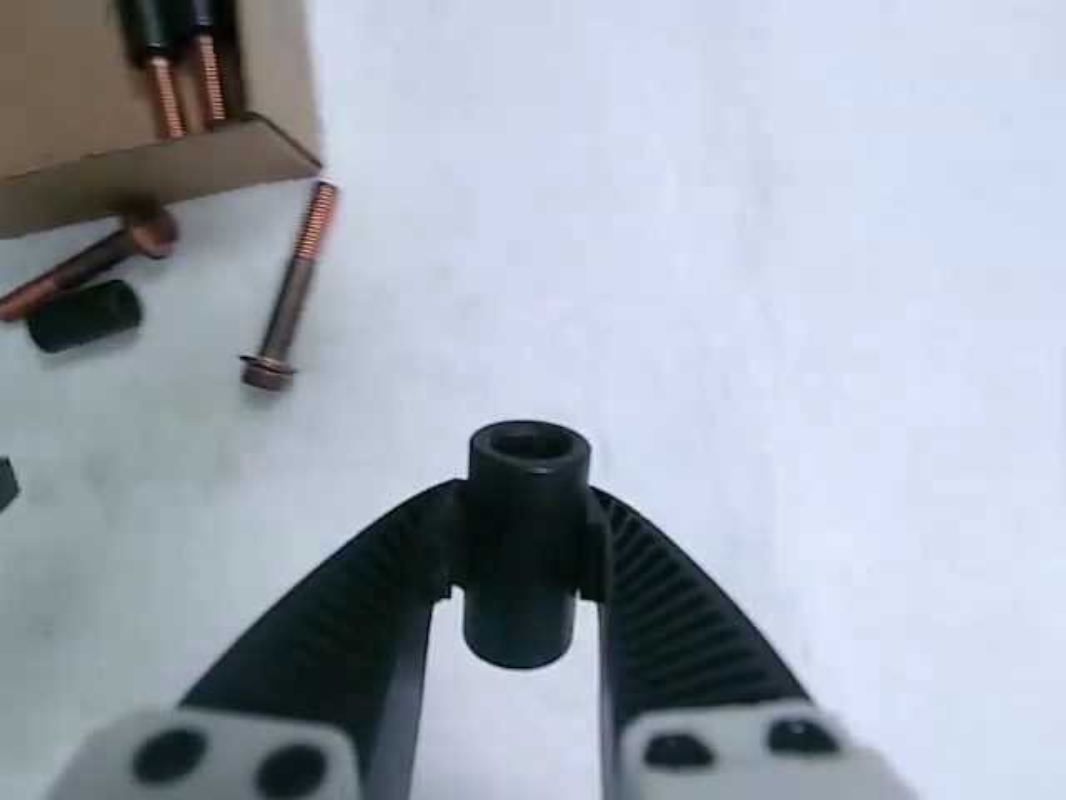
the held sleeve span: 4.5 centimeters.
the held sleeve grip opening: 2.6 centimeters.
